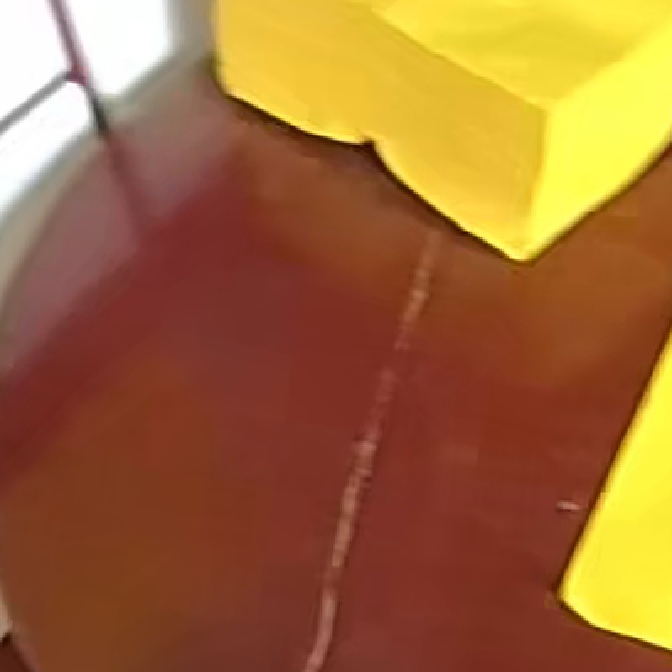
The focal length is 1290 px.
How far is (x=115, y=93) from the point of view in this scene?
3.139 feet

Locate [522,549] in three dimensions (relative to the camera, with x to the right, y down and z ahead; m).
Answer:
(0.091, 0.104, 0.614)

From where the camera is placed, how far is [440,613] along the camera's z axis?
59.9 centimetres

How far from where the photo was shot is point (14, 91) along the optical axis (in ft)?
2.906

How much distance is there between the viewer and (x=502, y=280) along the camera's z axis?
0.746 meters

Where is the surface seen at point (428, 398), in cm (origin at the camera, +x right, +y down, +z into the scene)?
(5.0, 3.4, 68.8)

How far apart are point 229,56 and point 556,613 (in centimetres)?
44.0

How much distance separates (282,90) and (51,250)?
184mm

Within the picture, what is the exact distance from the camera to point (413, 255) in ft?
2.542

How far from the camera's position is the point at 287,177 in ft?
2.815

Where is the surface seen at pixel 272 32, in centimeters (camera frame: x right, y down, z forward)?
(-3.7, -18.2, 82.0)

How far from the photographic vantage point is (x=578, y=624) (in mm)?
583

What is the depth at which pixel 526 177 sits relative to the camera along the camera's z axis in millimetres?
706

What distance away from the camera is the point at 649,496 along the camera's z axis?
24.63 inches
